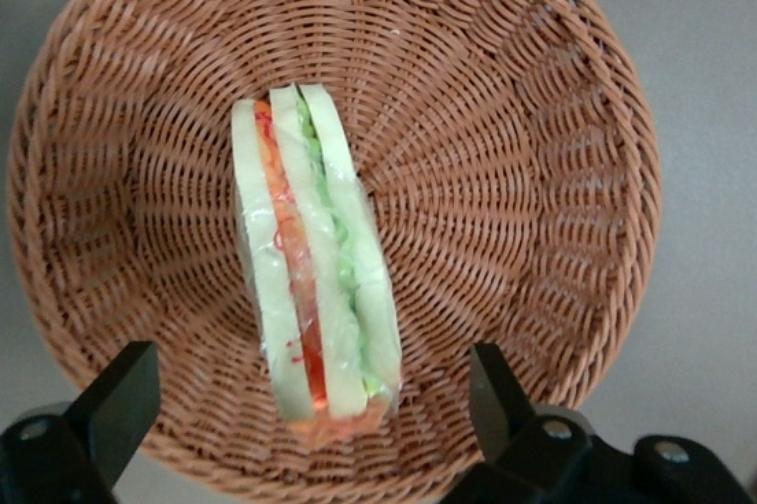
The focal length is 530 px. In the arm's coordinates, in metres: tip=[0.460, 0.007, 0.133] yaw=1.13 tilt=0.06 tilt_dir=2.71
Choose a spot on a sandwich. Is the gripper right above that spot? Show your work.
Sandwich: at (316, 270)
Where the gripper would land: (321, 329)
Error right in the picture ≈ -0.002 m
Error up in the picture ≈ 0.017 m
Picture right, in the arm's axes = (cos(yaw), sin(yaw)) = (cos(1.13), sin(1.13)) = (0.427, 0.904)
Picture up, in the arm's axes = (-sin(yaw), cos(yaw)) = (-0.904, 0.427)
Move = error right × picture right + error up × picture up = -0.002 × (0.427, 0.904) + 0.017 × (-0.904, 0.427) = (-0.016, 0.005) m
Target = tip + move = (0.460, 0.007) + (-0.016, 0.005) = (0.444, 0.012) m
Distance to move = √((-0.016)² + 0.005²) = 0.017 m
Lined up (within 0.02 m)? 0.017 < 0.02, so yes
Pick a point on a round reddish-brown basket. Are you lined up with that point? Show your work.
Round reddish-brown basket: at (480, 78)
Where the gripper would land: (321, 329)
Error right in the picture ≈ 0.076 m
Error up in the picture ≈ 0.091 m
Picture right, in the arm's axes = (cos(yaw), sin(yaw)) = (cos(1.13), sin(1.13)) = (0.427, 0.904)
Picture up, in the arm's axes = (-sin(yaw), cos(yaw)) = (-0.904, 0.427)
Move = error right × picture right + error up × picture up = 0.076 × (0.427, 0.904) + 0.091 × (-0.904, 0.427) = (-0.050, 0.108) m
Target = tip + move = (0.460, 0.007) + (-0.050, 0.108) = (0.410, 0.115) m
Distance to move = √((-0.050)² + 0.108²) = 0.119 m
Lined up (within 0.02 m)? 0.119 ≥ 0.02, so no
